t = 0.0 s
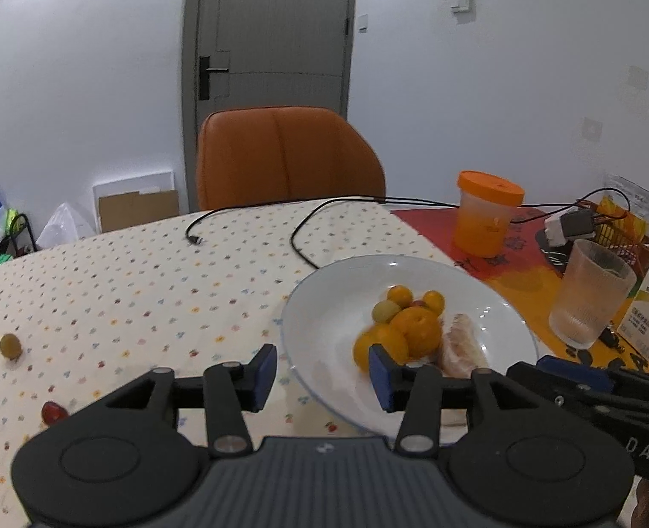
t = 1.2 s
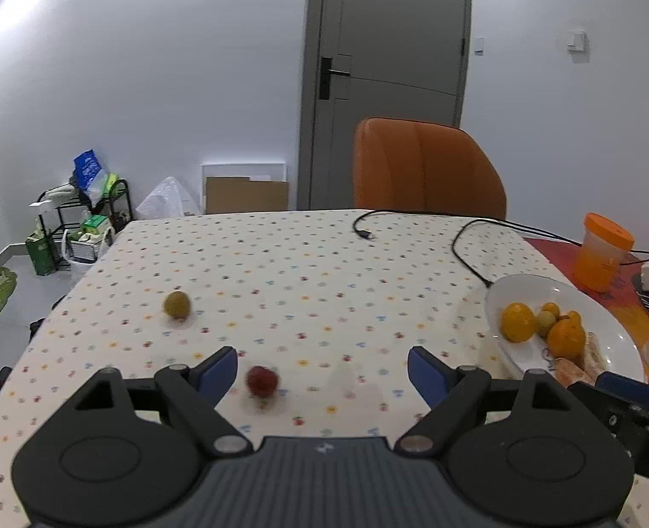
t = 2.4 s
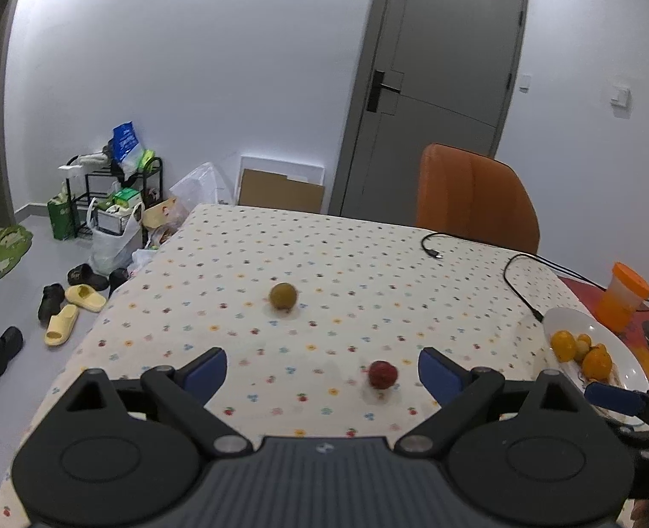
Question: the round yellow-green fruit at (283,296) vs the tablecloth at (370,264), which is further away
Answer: The tablecloth

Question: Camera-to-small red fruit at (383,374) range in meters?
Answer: ~0.24 m

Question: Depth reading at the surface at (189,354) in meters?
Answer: ~0.24 m

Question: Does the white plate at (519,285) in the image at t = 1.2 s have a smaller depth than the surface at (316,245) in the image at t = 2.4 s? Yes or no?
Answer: Yes

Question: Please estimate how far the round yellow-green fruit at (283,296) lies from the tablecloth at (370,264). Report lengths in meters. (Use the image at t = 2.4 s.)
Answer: ~0.16 m

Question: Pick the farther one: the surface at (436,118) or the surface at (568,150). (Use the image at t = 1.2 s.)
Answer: The surface at (436,118)

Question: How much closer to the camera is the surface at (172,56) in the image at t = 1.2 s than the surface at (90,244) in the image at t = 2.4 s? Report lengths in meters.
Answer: 0.32 m

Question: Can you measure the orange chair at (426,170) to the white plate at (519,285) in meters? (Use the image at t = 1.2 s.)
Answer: ~0.47 m

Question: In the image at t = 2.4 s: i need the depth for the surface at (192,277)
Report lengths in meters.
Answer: ~0.33 m

